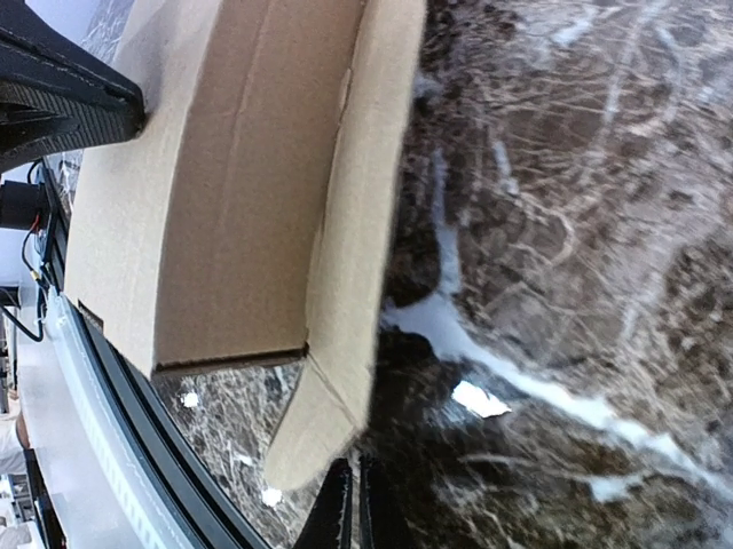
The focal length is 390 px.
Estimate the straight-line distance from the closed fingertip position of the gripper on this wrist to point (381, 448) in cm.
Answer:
1.1

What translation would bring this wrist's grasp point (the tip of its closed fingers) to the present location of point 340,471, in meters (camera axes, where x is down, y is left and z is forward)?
(-0.006, 0.004, -0.011)

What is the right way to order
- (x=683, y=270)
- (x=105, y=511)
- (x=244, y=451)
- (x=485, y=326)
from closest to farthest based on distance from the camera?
(x=683, y=270)
(x=485, y=326)
(x=244, y=451)
(x=105, y=511)

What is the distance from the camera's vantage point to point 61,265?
318mm

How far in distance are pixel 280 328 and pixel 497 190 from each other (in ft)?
0.21

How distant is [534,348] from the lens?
0.260 feet

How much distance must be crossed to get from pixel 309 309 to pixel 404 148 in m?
0.05

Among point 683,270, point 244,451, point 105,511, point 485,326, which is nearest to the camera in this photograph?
point 683,270

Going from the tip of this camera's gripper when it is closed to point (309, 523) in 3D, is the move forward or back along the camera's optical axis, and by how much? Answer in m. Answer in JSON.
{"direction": "back", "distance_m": 0.029}

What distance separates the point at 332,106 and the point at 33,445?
31.31 inches

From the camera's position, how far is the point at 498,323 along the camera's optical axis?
84mm

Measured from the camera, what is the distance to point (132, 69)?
10.2cm

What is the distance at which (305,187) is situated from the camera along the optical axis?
0.325 ft

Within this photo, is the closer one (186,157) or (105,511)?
(186,157)

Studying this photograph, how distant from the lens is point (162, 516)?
0.17m

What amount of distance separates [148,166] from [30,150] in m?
0.05

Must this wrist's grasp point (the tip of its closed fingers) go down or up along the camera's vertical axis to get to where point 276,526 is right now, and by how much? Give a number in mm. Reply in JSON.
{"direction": "down", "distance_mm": 42}

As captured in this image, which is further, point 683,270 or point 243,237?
point 243,237

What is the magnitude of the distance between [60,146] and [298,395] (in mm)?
103

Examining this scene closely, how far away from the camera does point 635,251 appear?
67 millimetres

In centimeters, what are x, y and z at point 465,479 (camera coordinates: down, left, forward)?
(5.1, -2.7, 8.6)

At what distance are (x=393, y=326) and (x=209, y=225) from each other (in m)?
0.05

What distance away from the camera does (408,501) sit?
0.310 ft

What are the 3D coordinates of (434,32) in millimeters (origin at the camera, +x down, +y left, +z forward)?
(-70, -23, 96)

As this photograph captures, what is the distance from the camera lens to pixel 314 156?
0.10 m

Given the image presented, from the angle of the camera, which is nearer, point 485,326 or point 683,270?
point 683,270

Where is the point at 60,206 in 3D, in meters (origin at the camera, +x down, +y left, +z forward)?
(-0.078, 0.334, 0.351)
